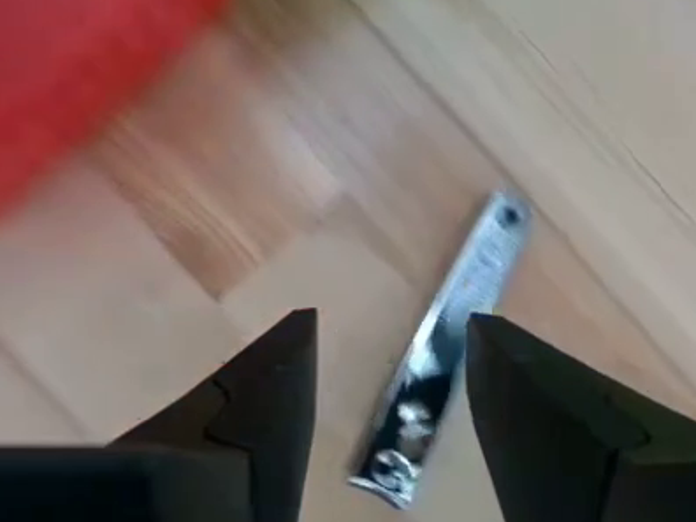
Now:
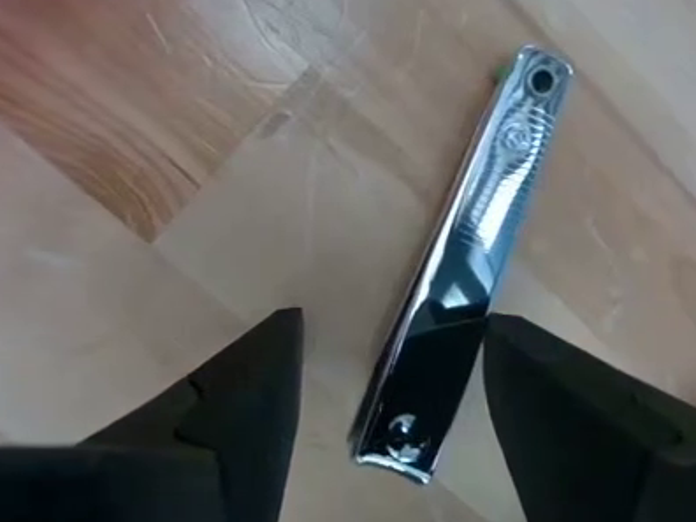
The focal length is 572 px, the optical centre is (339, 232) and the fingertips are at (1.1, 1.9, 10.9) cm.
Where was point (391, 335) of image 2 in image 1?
[386, 390]
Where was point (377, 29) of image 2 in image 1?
[395, 168]
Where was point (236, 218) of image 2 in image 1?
[280, 291]
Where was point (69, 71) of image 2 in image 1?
[182, 179]
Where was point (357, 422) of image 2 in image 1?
[353, 456]
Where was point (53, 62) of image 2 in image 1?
[173, 173]
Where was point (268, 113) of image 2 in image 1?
[312, 218]
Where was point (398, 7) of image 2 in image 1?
[412, 157]
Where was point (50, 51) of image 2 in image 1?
[172, 166]
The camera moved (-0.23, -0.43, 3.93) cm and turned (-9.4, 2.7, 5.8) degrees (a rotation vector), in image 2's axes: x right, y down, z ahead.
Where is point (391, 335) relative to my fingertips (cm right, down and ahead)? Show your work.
Match in image 1: (386, 390)
Lens distortion: small
Without the rotation = (386, 390) rotated by (9.4, -2.7, -5.8) degrees = (368, 288)
Parallax in y = 288 − 335 = -47 px
Pixels from centre = 288 − 232 = 56 px
Depth = (focal length × move down − pixels from centre × move ahead) ÷ parallax = (572 × (-0.43) − 56 × 3.93) ÷ (-47) = (-245.96 − 220.08) ÷ (-47) = -466.04 ÷ (-47) = 9.9 cm
Right of the camera = (x − centre x) × depth ÷ focal length = (391 − 339) × 9.9 ÷ 572 = 0.9 cm
Down from the camera = (y − centre y) × depth ÷ focal length = (335 − 232) × 9.9 ÷ 572 = 1.8 cm
Offset = (right, down, depth) − fingertips = (0.9, 1.8, 9.9) − (1.1, 1.9, 10.9) = (-0.2, -0.1, -1.0) cm
Between the fingers? yes
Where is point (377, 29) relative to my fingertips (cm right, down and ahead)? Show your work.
Match in image 1: (395, 168)
Lens distortion: small
Without the rotation = (395, 168) rotated by (9.4, -2.7, -5.8) degrees = (357, 67)
Parallax in y = 67 − 29 = 38 px
Pixels from centre = 67 − 232 = -165 px
Depth = (focal length × move down − pixels from centre × move ahead) ÷ parallax = (572 × (-0.43) − (-165) × 3.93) ÷ 38 = (-245.96 − (-648.45)) ÷ 38 = 402.49 ÷ 38 = 10.6 cm
Right of the camera = (x − centre x) × depth ÷ focal length = (377 − 339) × 10.6 ÷ 572 = 0.7 cm
Down from the camera = (y − centre y) × depth ÷ focal length = (29 − 232) × 10.6 ÷ 572 = -3.8 cm
Offset = (right, down, depth) − fingertips = (0.7, -3.8, 10.6) − (1.1, 1.9, 10.9) = (-0.4, -5.7, -0.3) cm
Between the fingers? no
